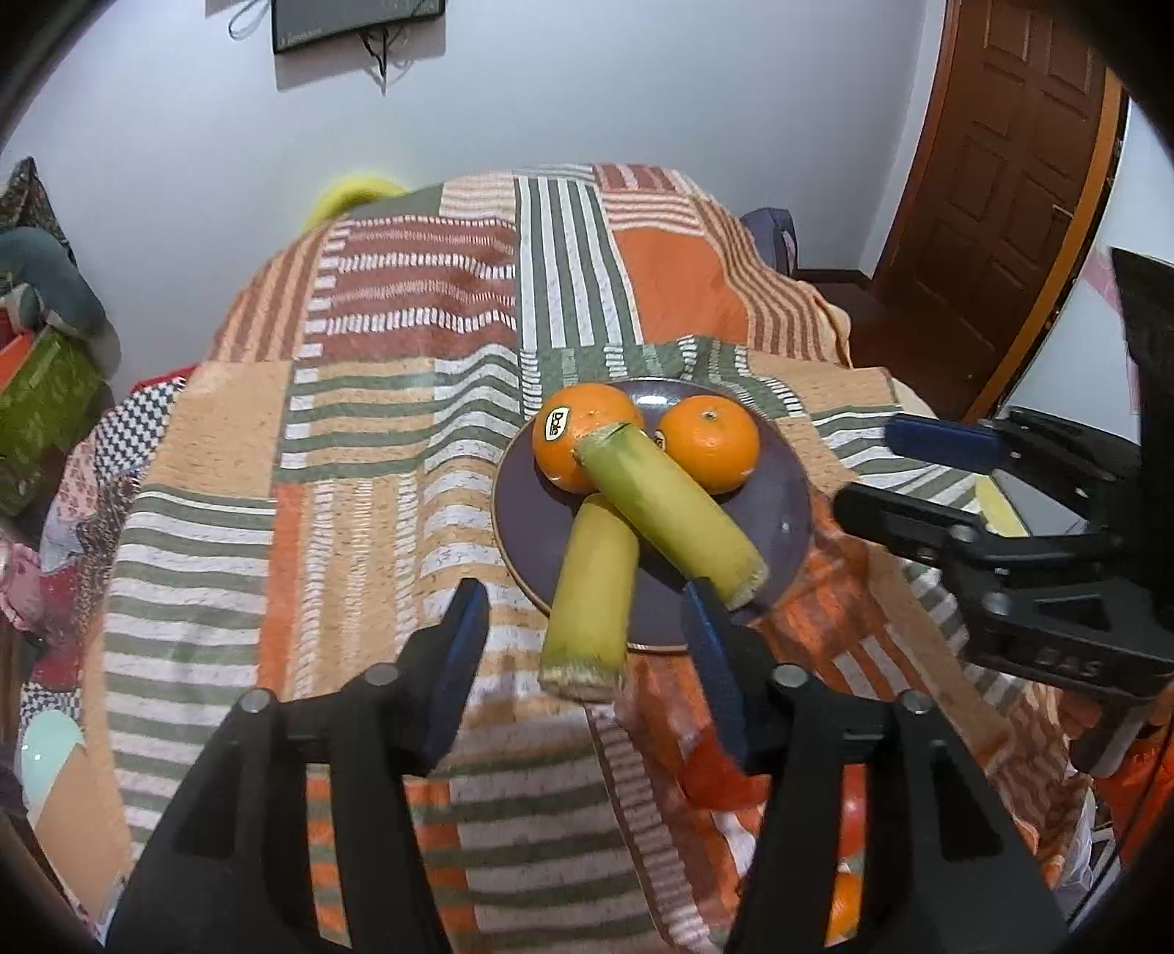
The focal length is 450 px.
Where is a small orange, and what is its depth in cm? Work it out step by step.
Location: (572, 412)
Edges: (546, 475), (614, 388)
Apparent size = sqrt((614 - 546)^2 + (475 - 388)^2) = 110 px
Physical size: about 6.4 cm
Depth = focal length * physical size / apparent size = 450 * 6.4 / 110 = 26.2 cm
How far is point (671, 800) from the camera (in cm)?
15.9
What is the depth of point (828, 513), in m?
0.251
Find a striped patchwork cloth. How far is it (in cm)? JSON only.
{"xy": [307, 518], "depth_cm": 25.6}
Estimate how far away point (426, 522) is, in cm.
24.9
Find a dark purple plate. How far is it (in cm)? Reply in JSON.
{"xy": [772, 508], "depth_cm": 26.0}
